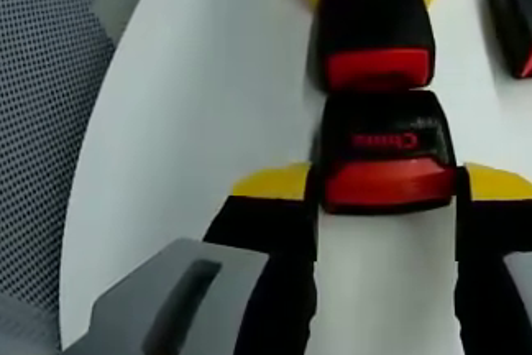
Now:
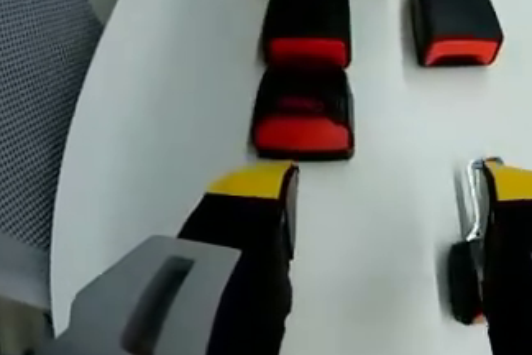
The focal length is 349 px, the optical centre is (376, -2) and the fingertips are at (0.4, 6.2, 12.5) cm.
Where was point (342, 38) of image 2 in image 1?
[422, 45]
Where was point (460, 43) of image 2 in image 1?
out of view
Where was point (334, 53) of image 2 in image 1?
[413, 65]
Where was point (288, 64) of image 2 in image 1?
[355, 86]
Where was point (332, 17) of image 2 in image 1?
[402, 22]
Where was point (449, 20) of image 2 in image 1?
out of view
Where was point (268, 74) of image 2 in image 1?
[330, 102]
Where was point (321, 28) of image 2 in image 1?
[390, 37]
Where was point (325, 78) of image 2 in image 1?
[409, 100]
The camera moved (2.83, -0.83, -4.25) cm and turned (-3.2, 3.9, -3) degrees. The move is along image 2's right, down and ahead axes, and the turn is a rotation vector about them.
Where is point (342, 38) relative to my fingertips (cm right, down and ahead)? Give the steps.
In image 1: (422, 45)
Lens distortion: small
With the camera's turn undone = (422, 45) rotated by (3.2, -3.9, 3) degrees = (396, 27)
Disparity in x = 396 - 342 = 54 px
Pixels from centre = 396 - 376 = 20 px
Depth = (focal length × move right - pixels from centre × move ahead) / disparity = (349 × 2.83 - 20 × (-4.25)) / 54 = (987.67 - (-85)) / 54 = 1072.67 / 54 = 19.9 cm
Right of the camera = (x - centre x) × depth / focal length = (342 - 376) × 19.9 / 349 = -1.9 cm
Down from the camera = (y - centre y) × depth / focal length = (38 - (-2)) × 19.9 / 349 = 2.3 cm
Offset = (right, down, depth) - fingertips = (-1.9, 2.3, 19.9) - (0.4, 6.2, 12.5) = (-2.3, -3.9, 7.4) cm
Between the fingers? no
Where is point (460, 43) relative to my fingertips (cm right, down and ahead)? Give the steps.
In image 1: out of view, so can't triangulate
Estimated depth ≈ 19.9 cm
Right of the camera ≈ 4.9 cm
Down from the camera ≈ 2.7 cm
Offset = (right, down, depth) - fingertips = (4.9, 2.7, 19.9) - (0.4, 6.2, 12.5) = (4.5, -3.5, 7.4) cm
Between the fingers? no
